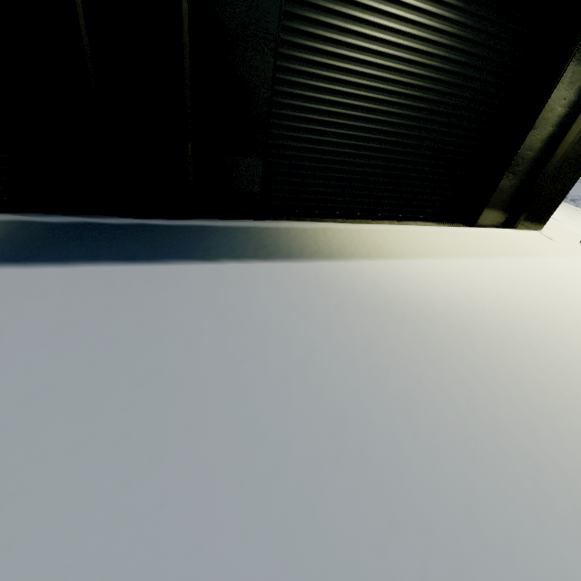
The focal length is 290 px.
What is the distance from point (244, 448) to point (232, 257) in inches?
91.6

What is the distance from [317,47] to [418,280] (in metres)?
3.44

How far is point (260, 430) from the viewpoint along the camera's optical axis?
1.97 metres

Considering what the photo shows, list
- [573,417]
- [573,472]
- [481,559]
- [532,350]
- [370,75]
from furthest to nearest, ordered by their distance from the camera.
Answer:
[370,75] > [532,350] > [573,417] > [573,472] > [481,559]

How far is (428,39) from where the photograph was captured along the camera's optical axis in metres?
4.27

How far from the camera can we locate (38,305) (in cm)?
250

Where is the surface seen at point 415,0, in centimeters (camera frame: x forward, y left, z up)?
(393, -169, 393)

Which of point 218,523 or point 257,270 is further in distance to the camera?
point 257,270

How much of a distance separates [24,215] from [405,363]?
15.6 feet

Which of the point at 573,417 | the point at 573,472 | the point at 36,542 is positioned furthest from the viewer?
the point at 573,417

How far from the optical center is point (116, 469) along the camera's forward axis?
64.9 inches

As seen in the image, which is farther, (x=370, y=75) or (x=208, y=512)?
(x=370, y=75)

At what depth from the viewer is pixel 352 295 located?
3.43 m

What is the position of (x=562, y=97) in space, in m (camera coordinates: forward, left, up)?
(5.16, -4.83, 3.43)

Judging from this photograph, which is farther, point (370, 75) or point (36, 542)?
point (370, 75)

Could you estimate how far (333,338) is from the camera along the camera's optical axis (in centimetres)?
281

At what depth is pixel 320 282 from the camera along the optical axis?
3541mm

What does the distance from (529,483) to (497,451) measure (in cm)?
23

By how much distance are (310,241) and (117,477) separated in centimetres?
355

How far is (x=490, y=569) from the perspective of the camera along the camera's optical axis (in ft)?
5.15

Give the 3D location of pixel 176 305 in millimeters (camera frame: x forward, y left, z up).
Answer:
(2793, 1095, -144)

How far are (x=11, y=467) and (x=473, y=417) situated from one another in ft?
10.2

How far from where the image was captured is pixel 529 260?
17.4ft
